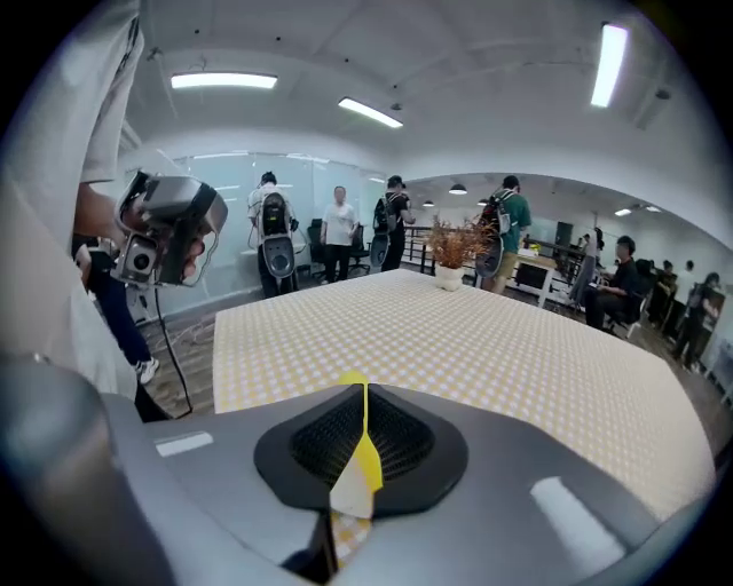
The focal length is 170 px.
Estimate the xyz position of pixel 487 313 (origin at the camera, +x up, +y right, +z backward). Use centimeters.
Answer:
(-5.0, 34.4, -43.3)

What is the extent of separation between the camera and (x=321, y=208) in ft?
10.328

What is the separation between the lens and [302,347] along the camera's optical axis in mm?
308

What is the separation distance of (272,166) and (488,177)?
416.0 cm

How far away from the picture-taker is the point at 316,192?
2.988m

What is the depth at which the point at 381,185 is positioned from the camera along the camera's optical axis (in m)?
3.947

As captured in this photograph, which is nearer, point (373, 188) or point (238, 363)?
point (238, 363)

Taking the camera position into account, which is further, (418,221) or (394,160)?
(418,221)

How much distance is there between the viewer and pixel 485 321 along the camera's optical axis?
1.297 feet

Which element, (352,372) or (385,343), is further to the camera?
(385,343)

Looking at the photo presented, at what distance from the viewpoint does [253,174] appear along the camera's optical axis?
84.79 inches

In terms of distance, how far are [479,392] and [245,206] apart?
3.243m

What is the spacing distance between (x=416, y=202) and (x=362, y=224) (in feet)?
7.304

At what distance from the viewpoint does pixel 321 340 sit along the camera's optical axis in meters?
0.330

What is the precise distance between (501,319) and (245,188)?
3358 millimetres

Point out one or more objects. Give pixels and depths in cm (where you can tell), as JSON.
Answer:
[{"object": "potted dried plant", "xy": [456, 246], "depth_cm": 50.5}, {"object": "cob", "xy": [368, 460]}]

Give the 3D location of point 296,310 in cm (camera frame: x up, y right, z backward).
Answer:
(-4.1, -18.7, -44.2)

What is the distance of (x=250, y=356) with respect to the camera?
272 millimetres
